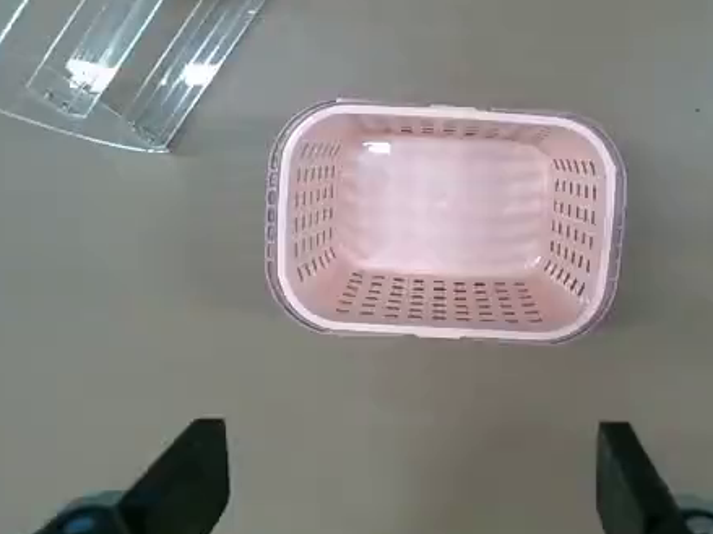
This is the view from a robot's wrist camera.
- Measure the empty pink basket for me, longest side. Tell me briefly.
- close to 300 mm
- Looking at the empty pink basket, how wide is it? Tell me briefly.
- 198 mm
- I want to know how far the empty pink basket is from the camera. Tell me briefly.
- Estimated at 554 mm.
